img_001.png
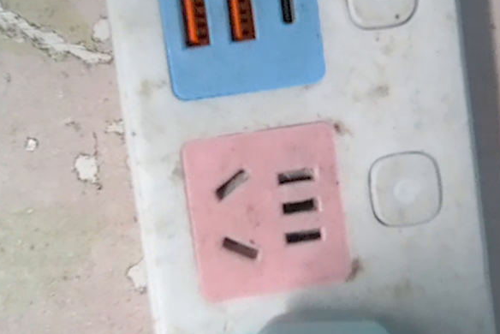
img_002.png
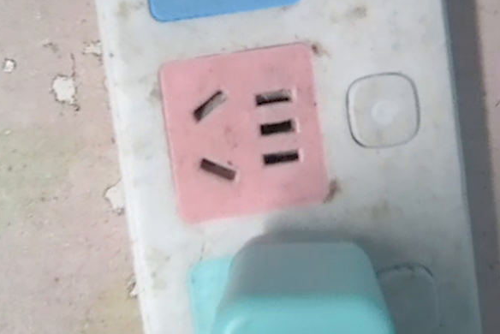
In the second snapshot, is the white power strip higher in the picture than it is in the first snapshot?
Yes.

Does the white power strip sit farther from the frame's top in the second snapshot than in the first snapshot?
No.

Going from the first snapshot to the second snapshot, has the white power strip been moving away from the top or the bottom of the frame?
The bottom.

